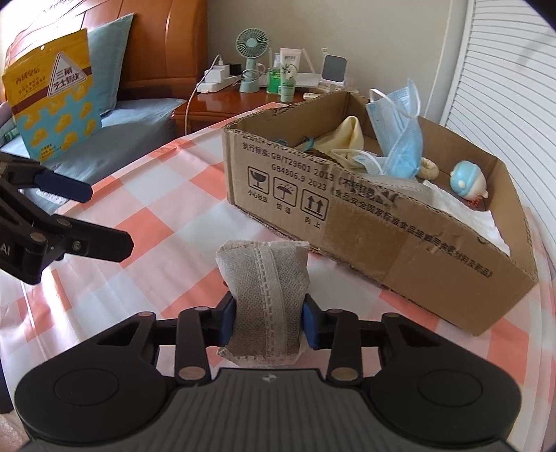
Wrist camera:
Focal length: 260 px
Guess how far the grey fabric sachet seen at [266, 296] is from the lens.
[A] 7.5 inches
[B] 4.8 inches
[B] 4.8 inches
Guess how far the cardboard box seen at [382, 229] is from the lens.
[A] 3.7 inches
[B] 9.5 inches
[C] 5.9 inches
[C] 5.9 inches
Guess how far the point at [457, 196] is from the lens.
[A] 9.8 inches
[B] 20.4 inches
[A] 9.8 inches
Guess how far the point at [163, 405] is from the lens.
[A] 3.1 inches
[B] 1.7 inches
[B] 1.7 inches
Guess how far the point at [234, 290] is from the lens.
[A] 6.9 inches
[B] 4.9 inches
[B] 4.9 inches
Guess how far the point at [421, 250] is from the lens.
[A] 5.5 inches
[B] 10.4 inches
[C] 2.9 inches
[A] 5.5 inches
